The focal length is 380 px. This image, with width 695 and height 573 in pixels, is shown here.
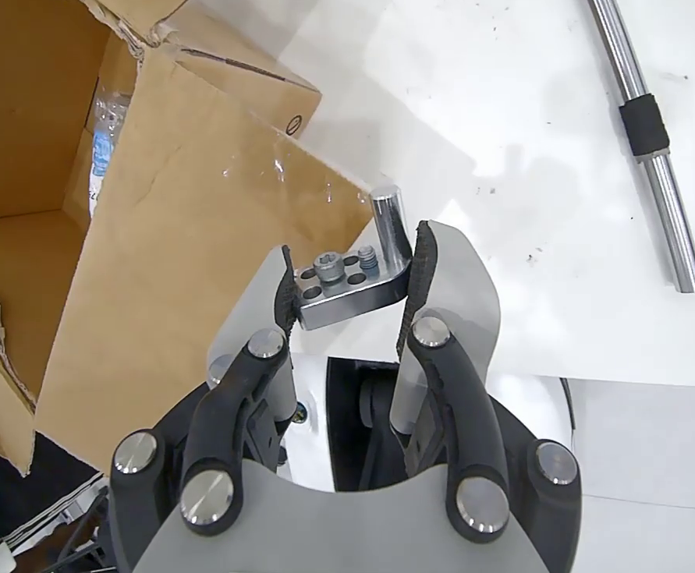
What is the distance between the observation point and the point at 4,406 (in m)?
0.321

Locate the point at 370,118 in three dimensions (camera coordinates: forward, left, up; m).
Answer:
(0.277, -0.013, 0.127)

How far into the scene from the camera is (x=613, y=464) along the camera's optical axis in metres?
0.969

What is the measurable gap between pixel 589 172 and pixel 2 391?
479mm

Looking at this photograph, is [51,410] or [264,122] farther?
[51,410]

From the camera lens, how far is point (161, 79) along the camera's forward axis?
0.501 ft

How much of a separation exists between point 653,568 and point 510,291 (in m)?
1.277

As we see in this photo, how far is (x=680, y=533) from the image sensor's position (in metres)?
0.942

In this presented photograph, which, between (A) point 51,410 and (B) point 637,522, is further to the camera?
(B) point 637,522

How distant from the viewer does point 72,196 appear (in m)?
0.444

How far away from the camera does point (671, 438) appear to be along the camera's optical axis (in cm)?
88.8

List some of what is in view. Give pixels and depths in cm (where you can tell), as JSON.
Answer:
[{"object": "upright peg", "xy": [338, 295], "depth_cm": 12.3}, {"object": "black band", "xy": [633, 110]}, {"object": "bottle", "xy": [102, 132], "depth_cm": 32.6}]

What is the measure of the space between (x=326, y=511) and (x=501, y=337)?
0.261 m

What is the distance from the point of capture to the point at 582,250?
0.823 ft

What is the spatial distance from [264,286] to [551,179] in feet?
0.720

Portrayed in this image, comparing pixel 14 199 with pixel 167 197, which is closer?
pixel 167 197

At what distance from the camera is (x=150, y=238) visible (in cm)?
19.0

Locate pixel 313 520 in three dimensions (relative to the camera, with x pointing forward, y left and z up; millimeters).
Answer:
(62, 6, -37)
